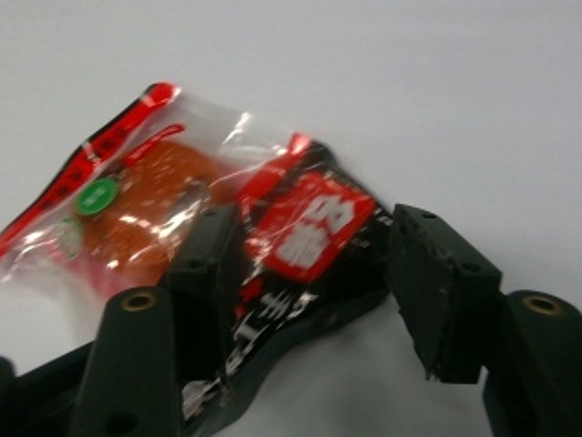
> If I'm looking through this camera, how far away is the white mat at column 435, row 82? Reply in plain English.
It's roughly 0.205 m from the lens.
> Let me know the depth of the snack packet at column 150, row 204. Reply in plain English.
0.164 m from the camera.
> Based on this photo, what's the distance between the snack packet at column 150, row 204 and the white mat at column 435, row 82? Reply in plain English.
0.154 m
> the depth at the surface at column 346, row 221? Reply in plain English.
I'd estimate 0.145 m.
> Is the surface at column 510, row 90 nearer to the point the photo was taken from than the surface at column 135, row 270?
No.
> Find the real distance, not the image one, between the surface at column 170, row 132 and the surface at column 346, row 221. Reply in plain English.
0.101 m
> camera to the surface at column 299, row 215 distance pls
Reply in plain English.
0.153 m from the camera.
